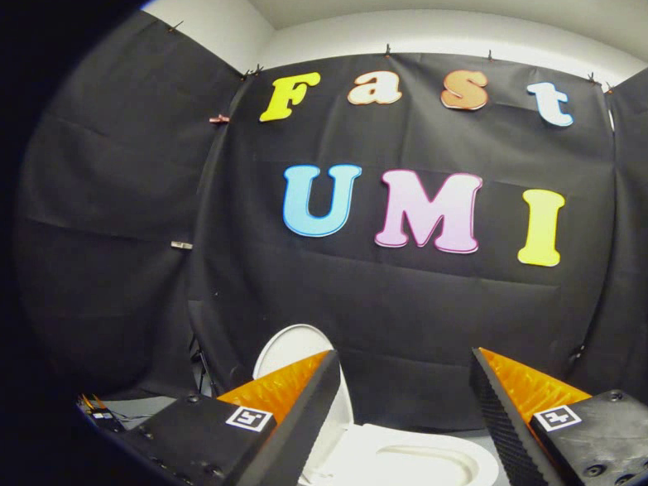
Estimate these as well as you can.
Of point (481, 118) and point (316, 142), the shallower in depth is point (481, 118).
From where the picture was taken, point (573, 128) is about 61.6 cm away.
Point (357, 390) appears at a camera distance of 105.2 cm.
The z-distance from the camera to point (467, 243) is 82.7 cm.
